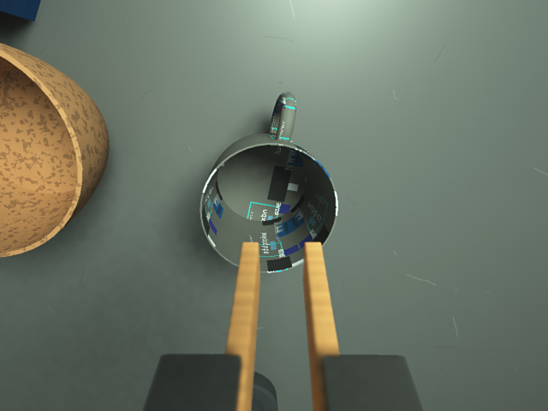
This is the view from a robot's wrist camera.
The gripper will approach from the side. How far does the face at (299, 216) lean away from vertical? About 6°
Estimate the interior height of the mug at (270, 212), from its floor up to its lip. About 8 cm
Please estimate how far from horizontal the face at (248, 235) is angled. About 86°
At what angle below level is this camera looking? About 70°
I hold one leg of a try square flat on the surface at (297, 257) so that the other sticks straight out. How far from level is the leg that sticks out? About 0°
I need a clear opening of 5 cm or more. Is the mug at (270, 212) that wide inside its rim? Yes
